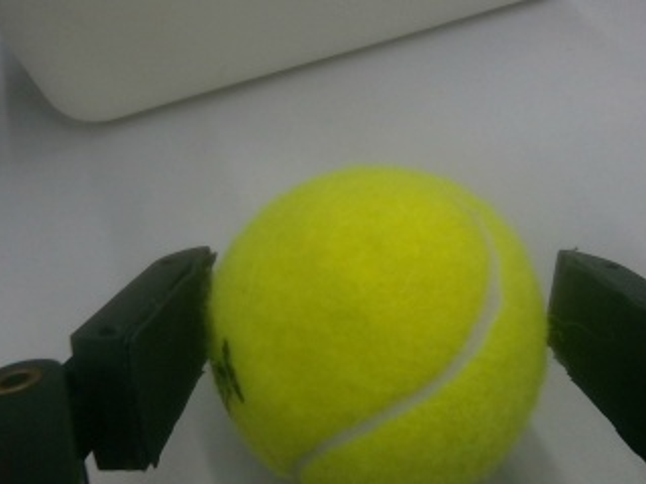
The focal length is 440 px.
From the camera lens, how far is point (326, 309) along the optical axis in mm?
59

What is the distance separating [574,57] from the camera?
202mm

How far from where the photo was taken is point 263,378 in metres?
0.061

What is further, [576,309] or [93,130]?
[93,130]

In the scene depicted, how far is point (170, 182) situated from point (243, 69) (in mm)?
57

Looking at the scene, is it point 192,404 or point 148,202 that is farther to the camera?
point 148,202

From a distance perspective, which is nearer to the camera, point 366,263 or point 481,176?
point 366,263

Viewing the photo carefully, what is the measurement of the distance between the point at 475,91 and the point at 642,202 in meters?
0.080

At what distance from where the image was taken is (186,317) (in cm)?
7.6

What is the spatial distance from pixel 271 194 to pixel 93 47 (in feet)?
0.251

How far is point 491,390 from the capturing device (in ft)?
0.202

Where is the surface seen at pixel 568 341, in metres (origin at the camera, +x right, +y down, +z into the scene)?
(0.047, 0.019, 0.081)

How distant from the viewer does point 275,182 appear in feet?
0.533

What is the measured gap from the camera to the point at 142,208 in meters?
0.156

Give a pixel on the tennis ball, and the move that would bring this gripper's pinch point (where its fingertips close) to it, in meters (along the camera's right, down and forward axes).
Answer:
(372, 327), offset (-0.007, 0.005, -0.054)

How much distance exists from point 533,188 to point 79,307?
0.518 feet

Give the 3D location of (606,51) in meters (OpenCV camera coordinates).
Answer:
(0.137, -0.092, 0.205)

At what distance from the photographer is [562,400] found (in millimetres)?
116
